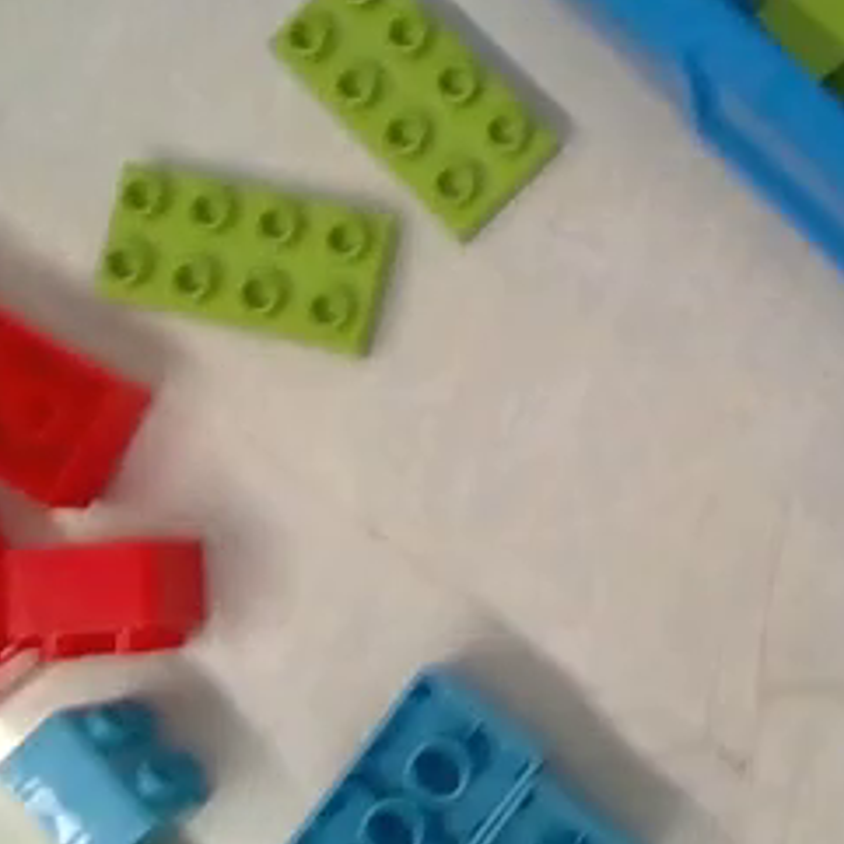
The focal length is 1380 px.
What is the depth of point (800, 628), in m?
0.302
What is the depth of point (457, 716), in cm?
29.0
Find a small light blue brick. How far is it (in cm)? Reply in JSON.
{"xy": [99, 772], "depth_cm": 28.2}
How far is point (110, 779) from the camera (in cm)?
28.2
